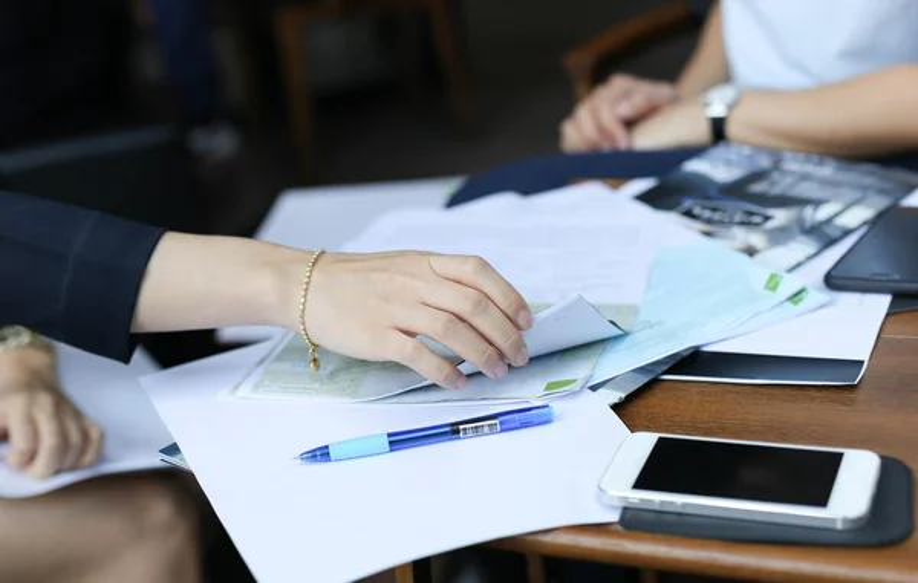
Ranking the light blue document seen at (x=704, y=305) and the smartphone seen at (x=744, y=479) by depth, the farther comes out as the light blue document.
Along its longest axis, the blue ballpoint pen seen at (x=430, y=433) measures 14.1 centimetres.
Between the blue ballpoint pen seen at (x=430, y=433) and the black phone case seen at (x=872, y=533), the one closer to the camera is the black phone case.
